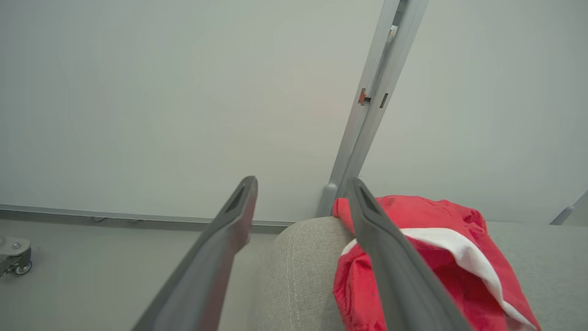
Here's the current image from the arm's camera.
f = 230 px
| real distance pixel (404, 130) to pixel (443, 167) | 19.4cm |
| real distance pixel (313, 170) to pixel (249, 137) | 19.4cm |
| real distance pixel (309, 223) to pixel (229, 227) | 30.2cm |
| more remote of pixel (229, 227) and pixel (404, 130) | Pixel (404, 130) |
